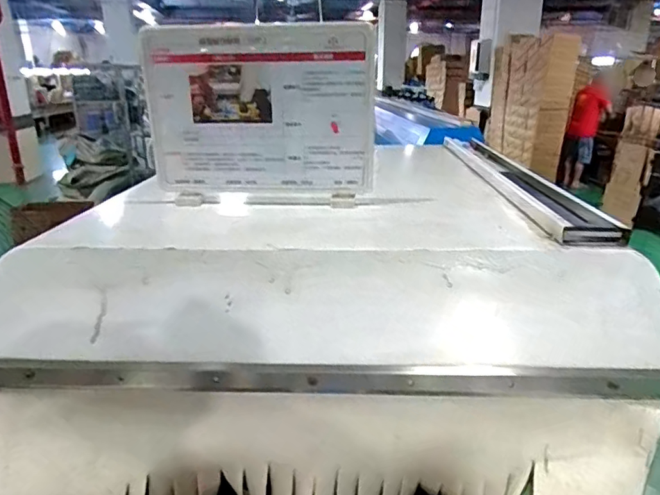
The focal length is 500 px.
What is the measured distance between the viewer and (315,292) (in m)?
0.53

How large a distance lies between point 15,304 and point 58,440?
0.15 meters

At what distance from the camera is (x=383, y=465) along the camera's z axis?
542 mm

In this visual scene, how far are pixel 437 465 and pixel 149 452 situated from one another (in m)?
0.31

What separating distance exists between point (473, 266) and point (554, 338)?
0.11 meters

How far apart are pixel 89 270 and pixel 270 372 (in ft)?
0.74

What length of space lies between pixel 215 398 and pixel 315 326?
0.421ft

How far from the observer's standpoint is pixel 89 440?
0.53 meters

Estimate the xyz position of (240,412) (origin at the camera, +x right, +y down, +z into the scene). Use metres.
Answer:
(-0.095, 0.175, 0.532)

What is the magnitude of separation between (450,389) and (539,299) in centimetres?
12.9

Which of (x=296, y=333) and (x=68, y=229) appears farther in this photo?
(x=68, y=229)

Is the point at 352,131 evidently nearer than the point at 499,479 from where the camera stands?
No

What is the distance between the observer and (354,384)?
516 millimetres

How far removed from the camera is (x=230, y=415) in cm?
53.2

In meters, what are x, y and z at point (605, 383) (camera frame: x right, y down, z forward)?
(0.274, 0.135, 0.498)

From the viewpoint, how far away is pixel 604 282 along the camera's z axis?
0.51 meters

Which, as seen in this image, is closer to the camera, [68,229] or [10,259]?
[10,259]

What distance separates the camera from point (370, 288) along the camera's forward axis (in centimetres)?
52.9

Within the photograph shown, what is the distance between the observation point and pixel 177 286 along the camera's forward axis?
1.728 feet

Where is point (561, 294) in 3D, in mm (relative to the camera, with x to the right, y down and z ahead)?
(235, 48, 509)

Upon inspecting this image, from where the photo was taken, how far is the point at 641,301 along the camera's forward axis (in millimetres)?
505
